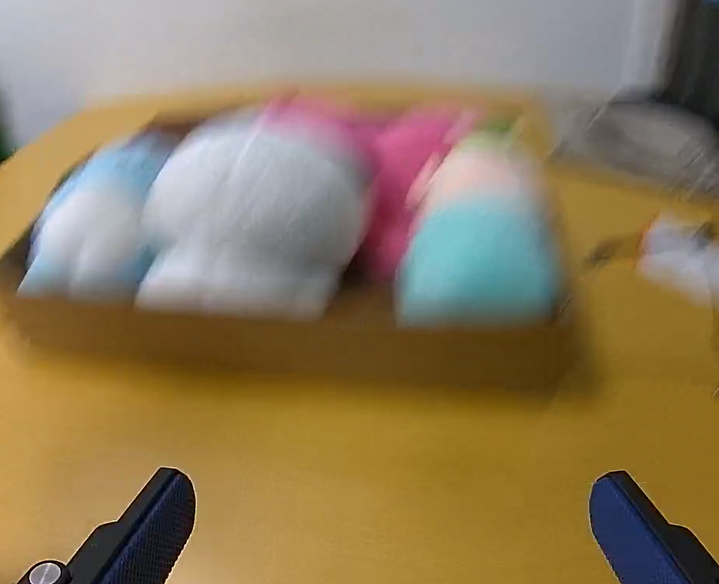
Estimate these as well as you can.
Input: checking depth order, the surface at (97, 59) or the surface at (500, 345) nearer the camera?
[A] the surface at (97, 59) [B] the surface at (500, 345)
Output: B
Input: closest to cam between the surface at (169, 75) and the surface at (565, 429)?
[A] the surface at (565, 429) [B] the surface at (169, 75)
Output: A
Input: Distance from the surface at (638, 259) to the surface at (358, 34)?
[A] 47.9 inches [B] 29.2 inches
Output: B
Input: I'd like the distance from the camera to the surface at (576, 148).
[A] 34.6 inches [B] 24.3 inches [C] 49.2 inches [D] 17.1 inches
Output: B
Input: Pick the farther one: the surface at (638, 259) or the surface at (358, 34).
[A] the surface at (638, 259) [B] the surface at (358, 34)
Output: B
